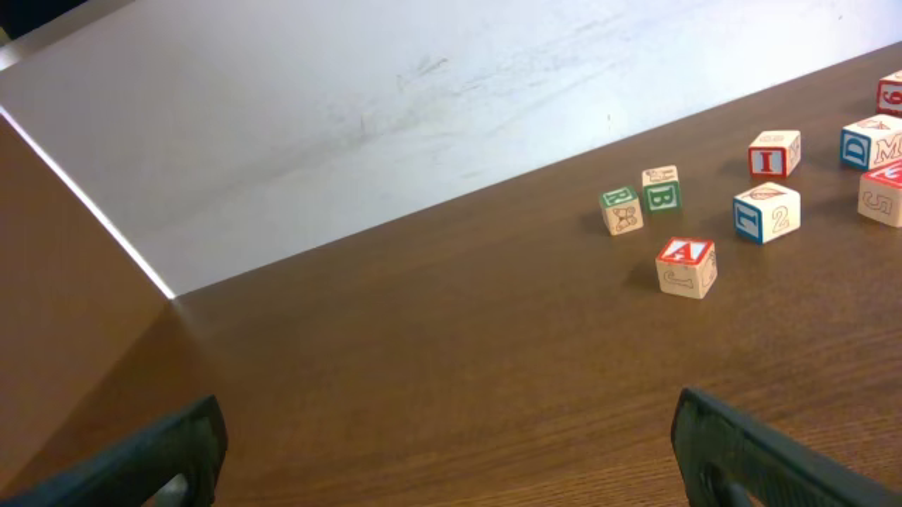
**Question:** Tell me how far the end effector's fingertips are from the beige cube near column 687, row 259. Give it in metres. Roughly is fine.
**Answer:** That's about 0.27 m.

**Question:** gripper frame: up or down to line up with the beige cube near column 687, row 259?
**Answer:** Go down.

